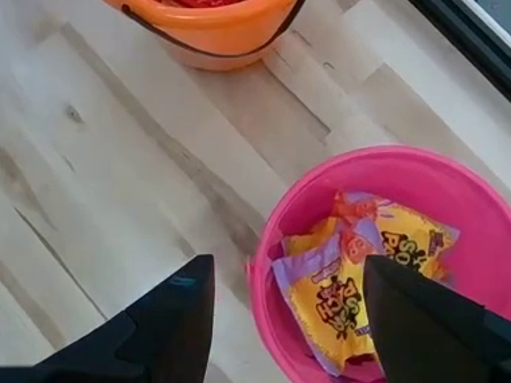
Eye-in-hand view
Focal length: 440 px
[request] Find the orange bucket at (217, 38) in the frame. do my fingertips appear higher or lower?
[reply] lower
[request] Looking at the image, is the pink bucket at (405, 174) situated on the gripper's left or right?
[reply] right
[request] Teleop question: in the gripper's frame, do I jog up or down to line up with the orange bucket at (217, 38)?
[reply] up
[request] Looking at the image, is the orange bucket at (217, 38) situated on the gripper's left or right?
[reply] left
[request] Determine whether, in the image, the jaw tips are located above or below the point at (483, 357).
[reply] above
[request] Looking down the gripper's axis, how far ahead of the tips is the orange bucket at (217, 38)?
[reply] 16.4 centimetres
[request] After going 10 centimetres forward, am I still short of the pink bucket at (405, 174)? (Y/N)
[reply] Y
